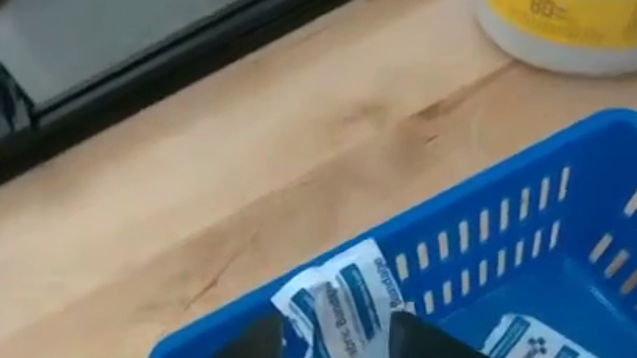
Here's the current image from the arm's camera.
Along the line the hand is pointing, how far ahead of the fingertips does the blue tray near (601, 246) lie?
A) 9.4cm
B) 6.1cm

B)

In which direction and by how much should the end effector translate sideways to align with the blue tray near (601, 246)?
A) left: 9.3cm
B) right: 9.3cm

B)

How far off are the gripper fingertips from the white-and-blue strip packet near (340, 316)?
A) 2.9cm
B) 6.0cm

A)

